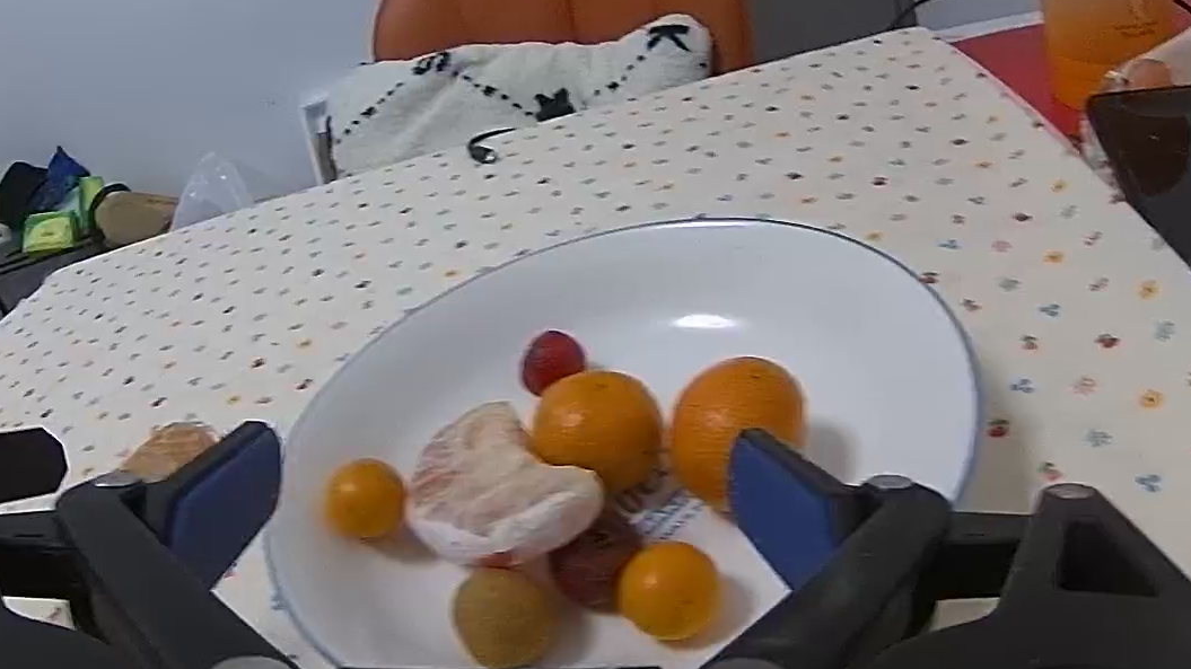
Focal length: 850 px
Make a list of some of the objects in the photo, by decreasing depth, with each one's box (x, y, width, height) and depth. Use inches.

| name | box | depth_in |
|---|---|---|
| white patterned cloth | [327, 14, 385, 162] | 36.9 |
| red grape | [520, 331, 67, 65] | 11.0 |
| orange fruit | [324, 458, 81, 81] | 9.1 |
| orange fruit | [531, 370, 132, 122] | 8.9 |
| peeled pomelo piece | [405, 403, 199, 163] | 8.6 |
| orange fruit | [669, 356, 136, 152] | 8.1 |
| orange fruit | [616, 542, 104, 99] | 7.1 |

